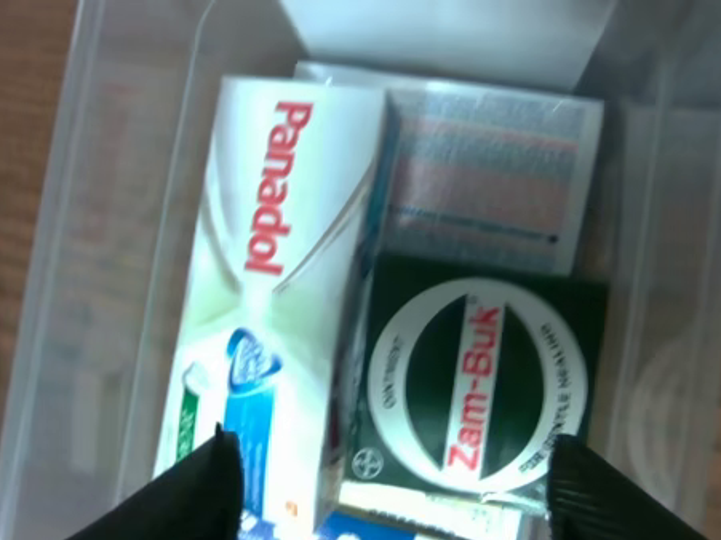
Along the approach axis only, how far from the fingertips to the box near <661, 56>? Answer: around 130 millimeters
how much to nudge the hand left or right for the box near <661, 56> Answer: right 94 millimeters
